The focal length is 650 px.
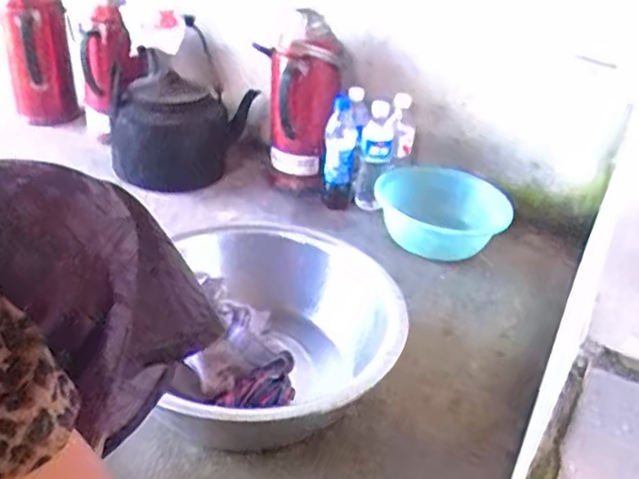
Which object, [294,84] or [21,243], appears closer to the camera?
[21,243]

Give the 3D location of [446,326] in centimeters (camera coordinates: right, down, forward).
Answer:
(21.7, 14.8, 110.5)

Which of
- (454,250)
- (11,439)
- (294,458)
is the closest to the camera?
(11,439)

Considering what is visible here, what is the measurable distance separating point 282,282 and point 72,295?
0.720 meters

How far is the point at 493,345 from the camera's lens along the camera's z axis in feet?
3.450

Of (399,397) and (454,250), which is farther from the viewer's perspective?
(454,250)

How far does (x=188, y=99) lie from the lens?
1.429 meters

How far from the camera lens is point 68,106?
1.667 metres

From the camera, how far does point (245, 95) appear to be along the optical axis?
1512 mm

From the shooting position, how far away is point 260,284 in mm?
1102

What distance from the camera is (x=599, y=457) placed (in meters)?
0.503

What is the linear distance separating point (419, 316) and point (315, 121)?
1.547 feet

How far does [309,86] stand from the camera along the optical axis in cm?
130.6

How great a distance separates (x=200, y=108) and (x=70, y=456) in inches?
47.24

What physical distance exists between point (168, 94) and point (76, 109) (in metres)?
0.366

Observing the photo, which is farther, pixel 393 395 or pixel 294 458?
pixel 393 395

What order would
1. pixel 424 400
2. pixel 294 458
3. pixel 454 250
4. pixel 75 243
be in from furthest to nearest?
pixel 454 250 → pixel 424 400 → pixel 294 458 → pixel 75 243

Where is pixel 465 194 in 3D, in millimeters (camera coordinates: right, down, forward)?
(304, -93, 1350)

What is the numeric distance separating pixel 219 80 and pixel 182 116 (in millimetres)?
117

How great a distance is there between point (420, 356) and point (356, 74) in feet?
2.240

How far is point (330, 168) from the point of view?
1.349 meters

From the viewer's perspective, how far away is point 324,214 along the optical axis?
1.385 meters

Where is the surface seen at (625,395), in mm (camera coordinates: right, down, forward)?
(225, 115, 477)
